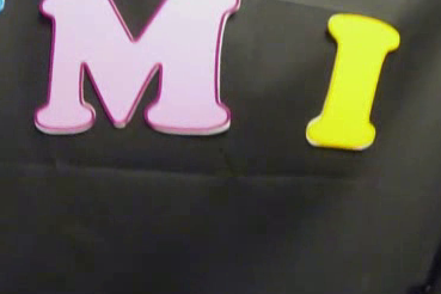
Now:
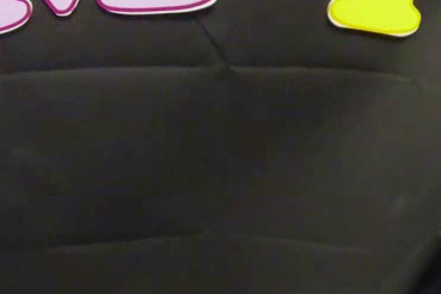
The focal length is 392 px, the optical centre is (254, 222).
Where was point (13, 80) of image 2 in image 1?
[74, 171]
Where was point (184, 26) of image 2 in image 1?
[205, 144]
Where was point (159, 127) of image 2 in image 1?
[182, 217]
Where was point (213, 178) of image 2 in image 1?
[219, 258]
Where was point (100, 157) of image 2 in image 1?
[135, 237]
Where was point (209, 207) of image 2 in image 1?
[215, 281]
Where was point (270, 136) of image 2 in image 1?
[264, 227]
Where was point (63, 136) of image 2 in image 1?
[108, 219]
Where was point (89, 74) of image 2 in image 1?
[133, 174]
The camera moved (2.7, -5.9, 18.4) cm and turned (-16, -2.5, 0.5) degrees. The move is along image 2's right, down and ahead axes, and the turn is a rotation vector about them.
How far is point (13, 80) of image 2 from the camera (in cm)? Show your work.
Same point in image 1: (74, 171)
Lens distortion: too large to triangulate
Depth by eye ≈ 42.7 cm
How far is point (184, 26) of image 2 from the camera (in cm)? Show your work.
Same point in image 1: (205, 144)
Lens distortion: too large to triangulate
Depth by eye ≈ 43.8 cm
